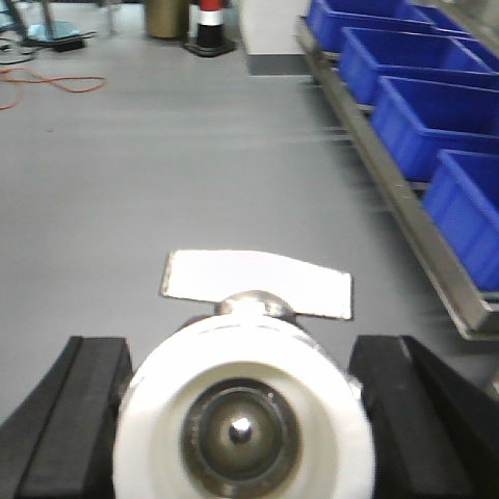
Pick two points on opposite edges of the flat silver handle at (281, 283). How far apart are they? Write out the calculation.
True size ≈ 9.4 cm
Edges: (166, 268), (351, 292)
Size in pixels = √((351 − 166)² + (292 − 268)²) = 187 px
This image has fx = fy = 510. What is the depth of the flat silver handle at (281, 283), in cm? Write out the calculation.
Depth = focal length × true size / size in pixels = 510 × 9.4 / 187 = 25.6 cm
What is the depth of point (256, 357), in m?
0.103
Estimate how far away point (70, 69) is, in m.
2.734
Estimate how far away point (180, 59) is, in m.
2.940
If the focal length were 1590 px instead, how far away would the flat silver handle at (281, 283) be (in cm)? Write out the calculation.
Depth = focal length × true size / size in pixels = 1590 × 9.4 / 187 = 79.9 cm
